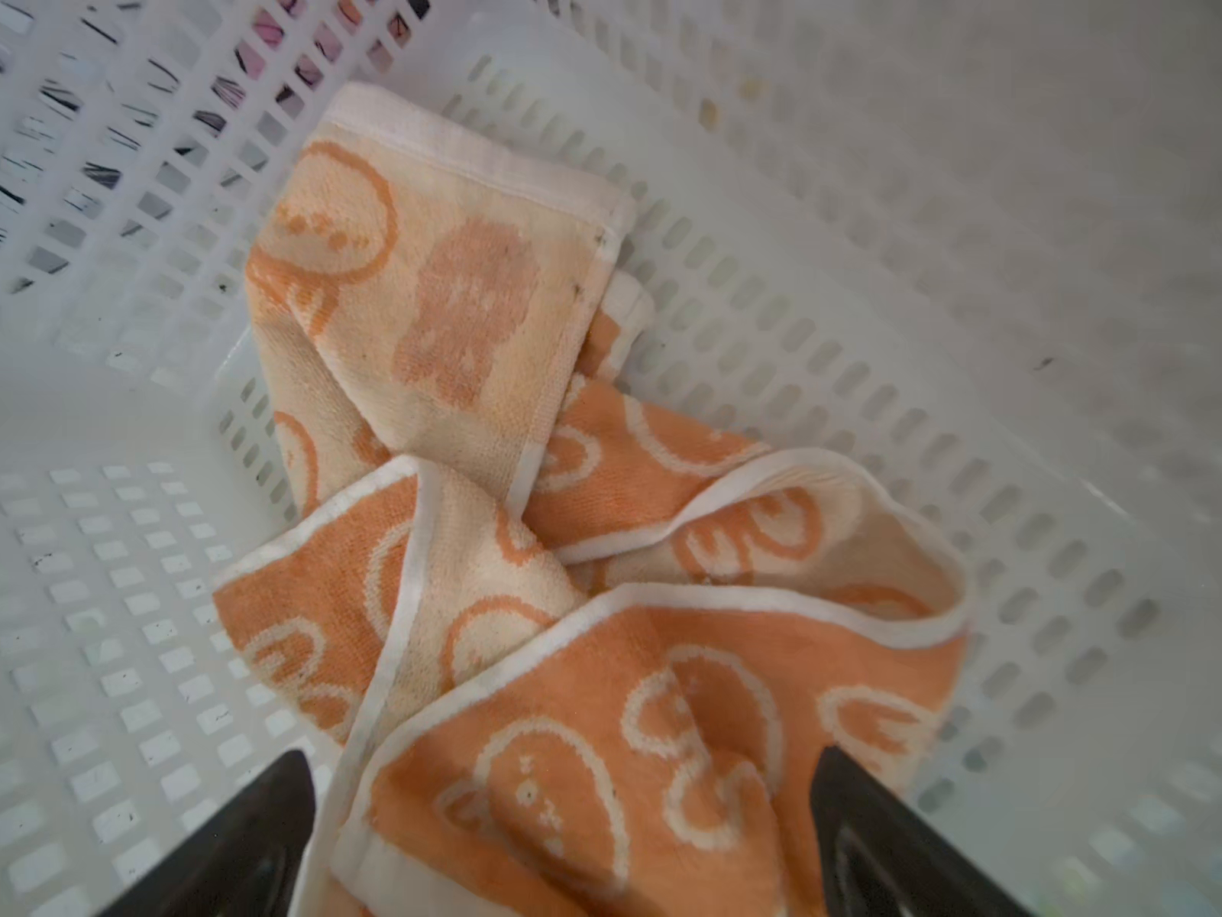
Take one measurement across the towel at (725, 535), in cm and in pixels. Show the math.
True size ~ 19.5 cm
Edges: (295, 495), (959, 558)
Size in pixels = sqrt((959 - 295)**2 + (558 - 495)**2) = 667 px
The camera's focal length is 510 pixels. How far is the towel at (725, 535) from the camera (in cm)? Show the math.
Depth = focal length * true size / size in pixels = 510 * 19.5 / 667 = 14.9 cm
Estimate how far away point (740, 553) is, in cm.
14.8
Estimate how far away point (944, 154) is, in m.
0.11
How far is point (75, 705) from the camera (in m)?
0.13
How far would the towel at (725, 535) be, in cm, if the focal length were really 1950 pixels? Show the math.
Depth = focal length * true size / size in pixels = 1950 * 19.5 / 667 = 57.0 cm
